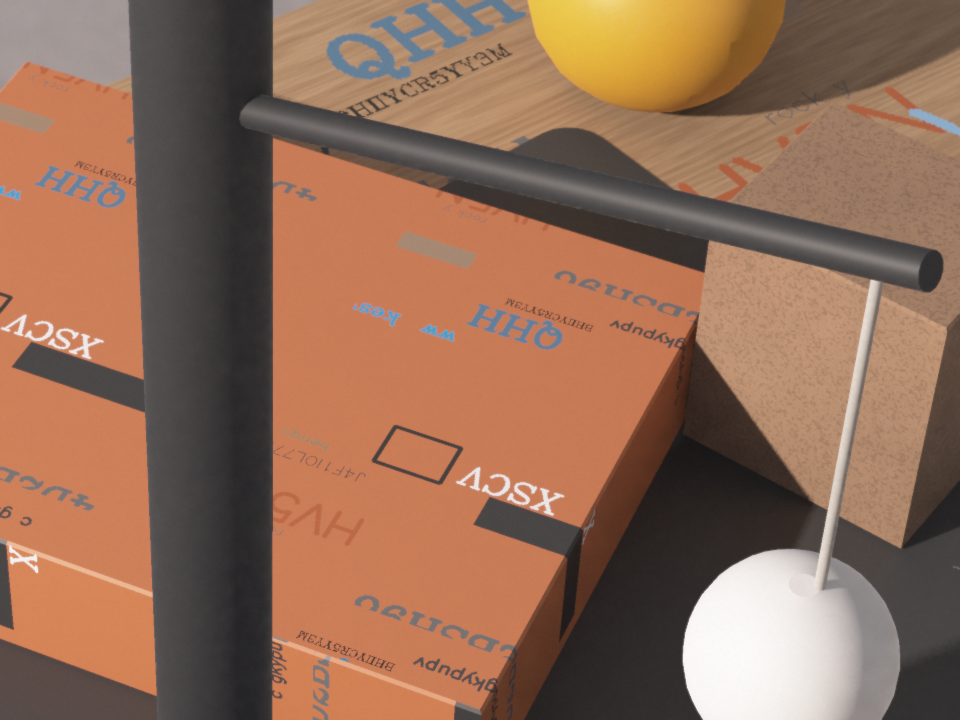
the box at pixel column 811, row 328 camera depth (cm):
78
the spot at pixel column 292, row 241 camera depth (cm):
83
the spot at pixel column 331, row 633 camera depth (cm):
73
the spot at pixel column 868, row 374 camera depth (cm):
78
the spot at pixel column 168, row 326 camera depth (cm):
54
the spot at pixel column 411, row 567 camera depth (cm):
74
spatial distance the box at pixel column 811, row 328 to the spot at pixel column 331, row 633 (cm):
15
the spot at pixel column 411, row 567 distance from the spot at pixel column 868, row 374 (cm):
13
